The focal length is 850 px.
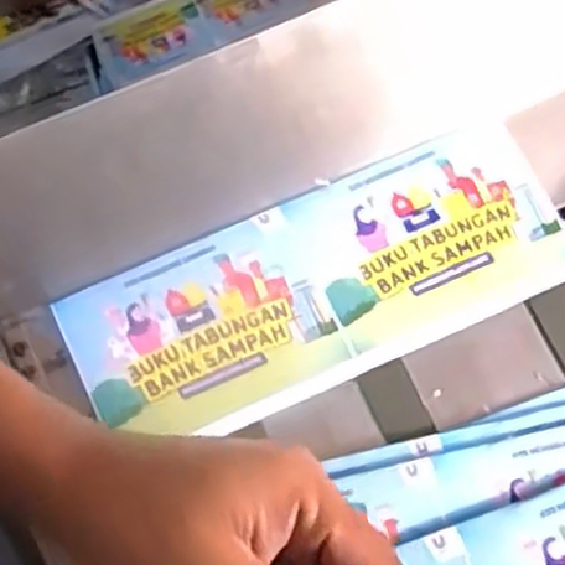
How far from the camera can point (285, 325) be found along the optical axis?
51.8 cm

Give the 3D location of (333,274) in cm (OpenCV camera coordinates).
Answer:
(2.9, -0.4, 53.2)

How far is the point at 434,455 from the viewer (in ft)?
1.633

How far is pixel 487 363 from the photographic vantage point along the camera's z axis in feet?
1.742

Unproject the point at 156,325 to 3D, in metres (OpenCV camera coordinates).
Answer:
(-0.077, 0.026, 0.509)

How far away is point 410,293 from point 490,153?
10.7 cm

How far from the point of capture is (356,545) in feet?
0.872

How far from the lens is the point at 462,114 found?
55.9 cm

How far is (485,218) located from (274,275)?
136mm

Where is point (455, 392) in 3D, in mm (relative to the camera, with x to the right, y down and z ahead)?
(100, 66, 525)

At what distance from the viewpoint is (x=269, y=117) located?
1.670ft

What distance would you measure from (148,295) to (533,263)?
23.6cm

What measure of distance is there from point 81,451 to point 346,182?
323mm

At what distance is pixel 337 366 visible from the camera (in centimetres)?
51.6

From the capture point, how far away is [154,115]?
1.572 ft

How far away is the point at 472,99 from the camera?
558 millimetres

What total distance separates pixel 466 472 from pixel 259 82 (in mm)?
249

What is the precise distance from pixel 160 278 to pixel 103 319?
44 millimetres
